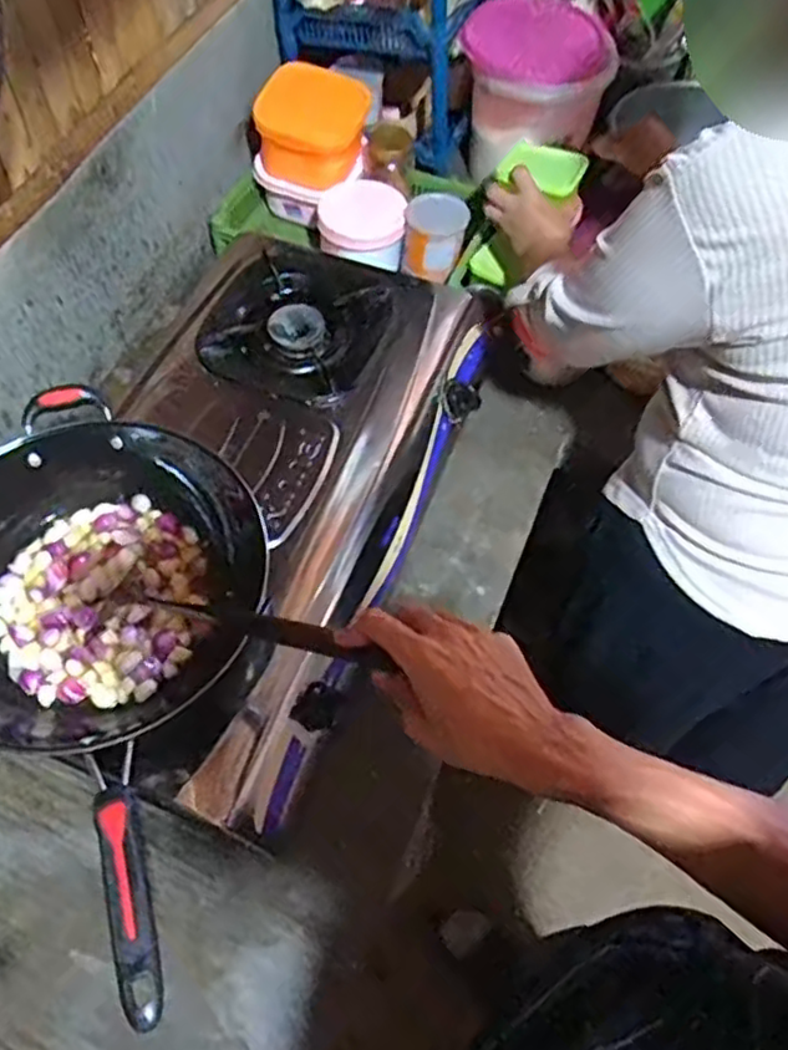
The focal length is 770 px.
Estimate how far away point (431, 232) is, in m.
0.987
